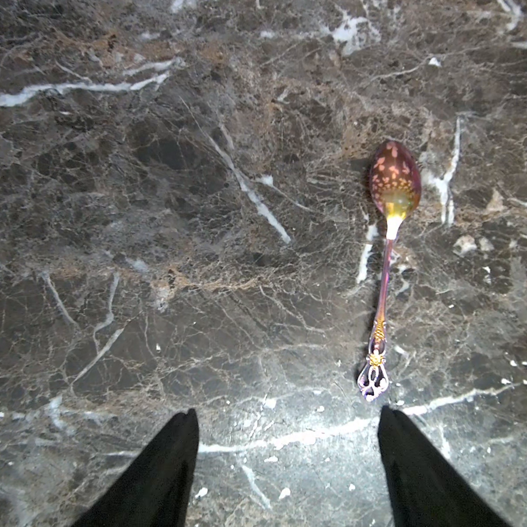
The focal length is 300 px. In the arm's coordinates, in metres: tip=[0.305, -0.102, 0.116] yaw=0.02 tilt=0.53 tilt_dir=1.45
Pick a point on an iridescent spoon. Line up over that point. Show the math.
Iridescent spoon: at (394, 174)
Going straight down, the gripper lands at: (271, 345)
Offset right in the picture ~ 0.080 m
Offset up in the picture ~ 0.104 m
Picture right, in the arm's axes = (cos(yaw), sin(yaw)) = (cos(0.02), sin(0.02)) = (1.000, 0.020)
Picture up, in the arm's axes = (-sin(yaw), cos(yaw)) = (-0.020, 1.000)
Move = offset right * picture right + offset up * picture up = 0.080 * (1.000, 0.020) + 0.104 * (-0.020, 1.000) = (0.078, 0.106) m
Target = tip + move = (0.305, -0.102) + (0.078, 0.106) = (0.383, 0.004) m
Length of the move = sqrt(0.078**2 + 0.106**2) = 0.132 m
Lined up before moving (within 0.02 m)? 0.132 >= 0.02, so no
